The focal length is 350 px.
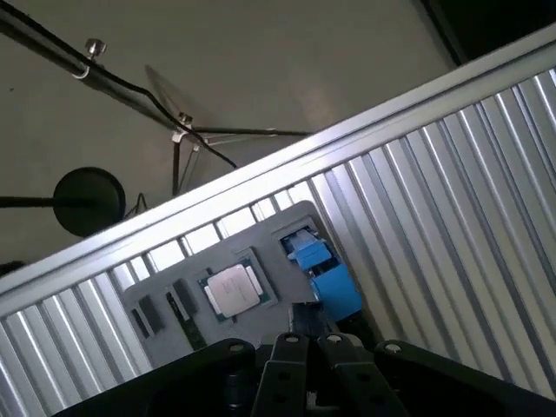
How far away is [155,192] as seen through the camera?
117.4 cm

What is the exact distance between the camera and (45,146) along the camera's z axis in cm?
118.6

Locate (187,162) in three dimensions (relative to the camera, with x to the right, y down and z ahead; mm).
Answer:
(-304, -170, 1158)

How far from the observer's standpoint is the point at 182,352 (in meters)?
0.332

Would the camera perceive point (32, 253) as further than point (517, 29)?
Yes

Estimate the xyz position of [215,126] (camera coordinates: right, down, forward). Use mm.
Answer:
(-210, -296, 1173)

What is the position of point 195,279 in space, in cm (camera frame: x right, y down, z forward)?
(-7.9, 6.3, 32.9)

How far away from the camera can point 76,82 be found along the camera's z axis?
1182 mm

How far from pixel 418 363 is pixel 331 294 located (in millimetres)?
81

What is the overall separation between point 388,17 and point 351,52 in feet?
0.582

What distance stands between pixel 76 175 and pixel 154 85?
0.401m

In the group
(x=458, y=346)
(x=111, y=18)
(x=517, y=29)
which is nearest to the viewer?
(x=458, y=346)

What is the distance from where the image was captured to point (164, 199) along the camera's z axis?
1.172m

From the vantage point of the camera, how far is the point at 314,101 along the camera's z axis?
3.840ft

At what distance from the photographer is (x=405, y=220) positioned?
0.341m

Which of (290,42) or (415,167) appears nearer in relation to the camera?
(415,167)

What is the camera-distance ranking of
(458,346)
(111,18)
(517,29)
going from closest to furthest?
(458,346)
(517,29)
(111,18)

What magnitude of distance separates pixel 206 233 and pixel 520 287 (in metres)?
0.317

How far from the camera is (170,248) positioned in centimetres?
34.1

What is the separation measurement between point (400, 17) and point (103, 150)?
1.118 metres

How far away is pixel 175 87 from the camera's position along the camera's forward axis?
117.5 cm

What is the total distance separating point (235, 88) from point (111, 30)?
1.569ft

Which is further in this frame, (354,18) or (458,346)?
(354,18)
